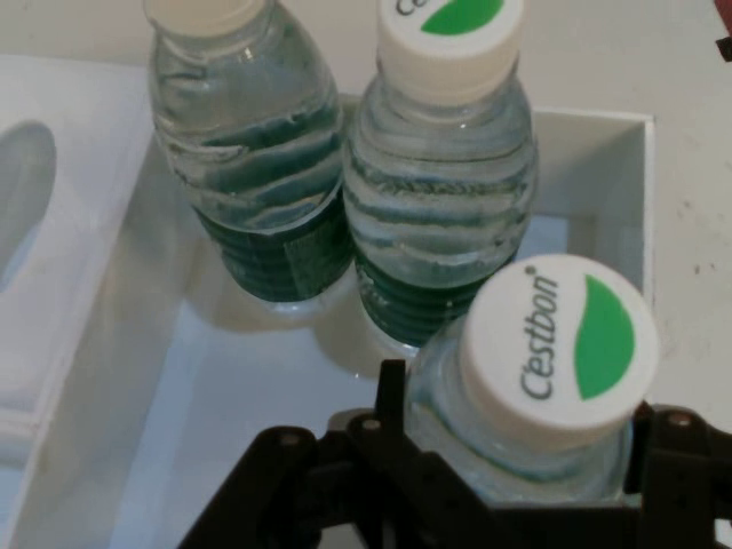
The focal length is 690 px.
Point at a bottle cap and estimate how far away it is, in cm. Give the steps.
Pixel: (561, 340)
Opposite edges: (514, 439), (601, 265)
Span in pixels = sqrt((601 - 514)^2 + (439 - 265)^2) = 195 px
Physical span: about 3.7 cm
Distance from the camera = focal length * physical span / span in pixels = 690 * 3.7 / 195 = 13.1 cm
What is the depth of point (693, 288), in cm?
32.2
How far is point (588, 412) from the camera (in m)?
0.12
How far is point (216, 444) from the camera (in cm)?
30.3
